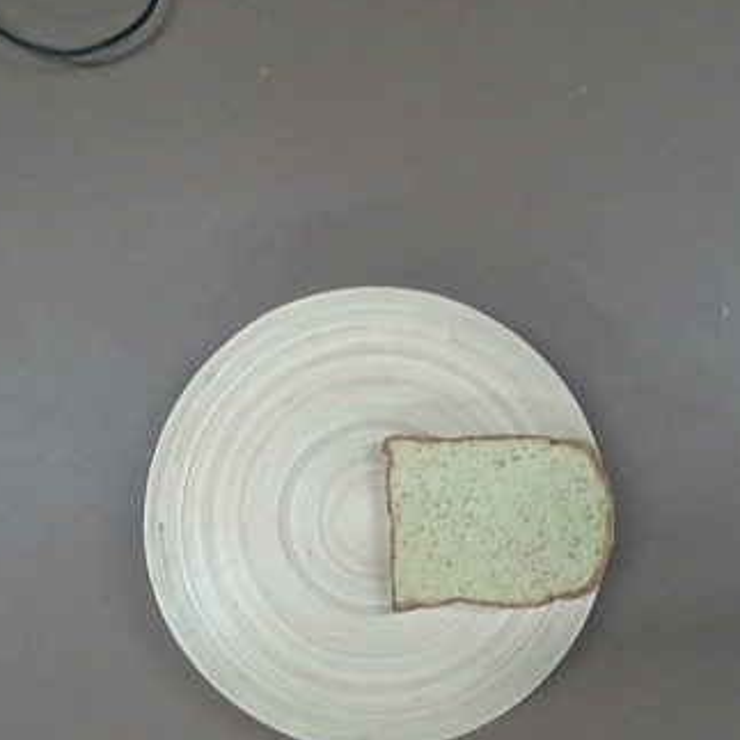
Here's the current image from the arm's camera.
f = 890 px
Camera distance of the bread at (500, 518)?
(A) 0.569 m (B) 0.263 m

(A)

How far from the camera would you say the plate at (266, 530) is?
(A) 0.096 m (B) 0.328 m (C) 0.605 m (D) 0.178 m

(C)

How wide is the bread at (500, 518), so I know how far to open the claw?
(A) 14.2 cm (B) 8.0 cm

(A)

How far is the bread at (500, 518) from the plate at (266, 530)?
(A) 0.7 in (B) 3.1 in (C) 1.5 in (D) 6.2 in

(D)

